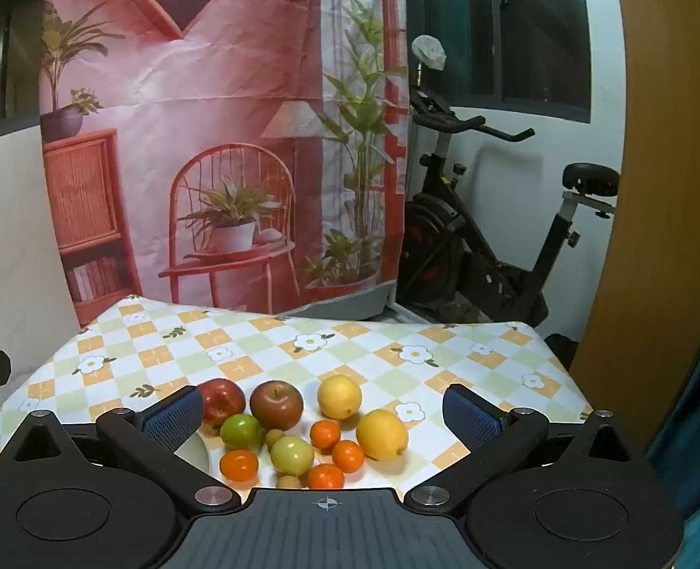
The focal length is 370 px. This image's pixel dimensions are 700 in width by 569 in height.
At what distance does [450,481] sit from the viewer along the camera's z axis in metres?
0.060

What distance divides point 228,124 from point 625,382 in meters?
1.256

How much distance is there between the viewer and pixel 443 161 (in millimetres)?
1401

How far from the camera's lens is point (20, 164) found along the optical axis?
0.790 metres

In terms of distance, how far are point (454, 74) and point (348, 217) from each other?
1.106 meters

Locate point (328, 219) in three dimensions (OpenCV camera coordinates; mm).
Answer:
(-74, -229, 1292)

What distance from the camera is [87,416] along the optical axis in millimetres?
404

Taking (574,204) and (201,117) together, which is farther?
(574,204)

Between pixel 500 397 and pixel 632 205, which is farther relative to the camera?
pixel 632 205

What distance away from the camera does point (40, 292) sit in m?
0.954

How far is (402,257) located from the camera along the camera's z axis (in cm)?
165.0

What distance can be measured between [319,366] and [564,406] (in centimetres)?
39.0

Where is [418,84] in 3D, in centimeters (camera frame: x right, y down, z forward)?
(35.1, -99.1, 161.9)

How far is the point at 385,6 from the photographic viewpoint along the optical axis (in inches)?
43.15

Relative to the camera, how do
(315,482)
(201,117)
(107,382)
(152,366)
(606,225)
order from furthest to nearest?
(606,225)
(201,117)
(152,366)
(107,382)
(315,482)

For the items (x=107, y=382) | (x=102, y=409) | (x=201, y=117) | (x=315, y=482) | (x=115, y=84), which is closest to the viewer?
(x=315, y=482)

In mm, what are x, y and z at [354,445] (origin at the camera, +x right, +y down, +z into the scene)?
(7, 177, 381)

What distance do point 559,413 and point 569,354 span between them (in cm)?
100.2

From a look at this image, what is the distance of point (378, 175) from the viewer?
1.352m

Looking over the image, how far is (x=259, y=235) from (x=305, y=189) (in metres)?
0.218

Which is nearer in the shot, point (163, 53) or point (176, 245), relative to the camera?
point (163, 53)

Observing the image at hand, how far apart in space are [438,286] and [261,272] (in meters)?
0.762

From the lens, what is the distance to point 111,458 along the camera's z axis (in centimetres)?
7.1
